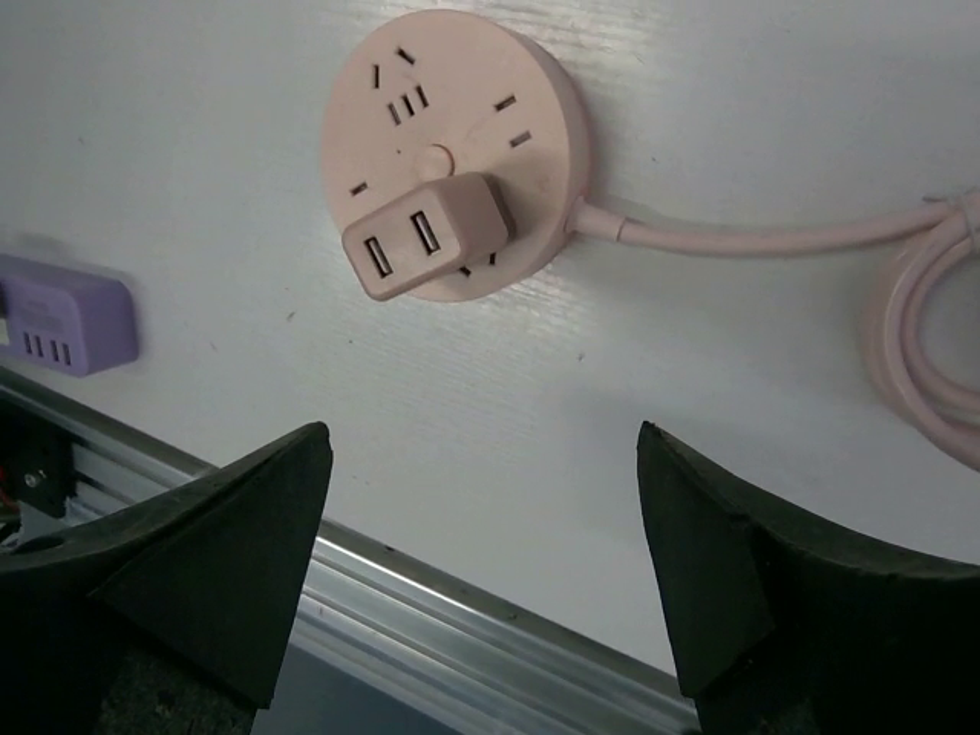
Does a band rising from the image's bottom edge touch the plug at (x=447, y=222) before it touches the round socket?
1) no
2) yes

2

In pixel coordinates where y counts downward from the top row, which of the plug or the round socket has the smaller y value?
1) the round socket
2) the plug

1

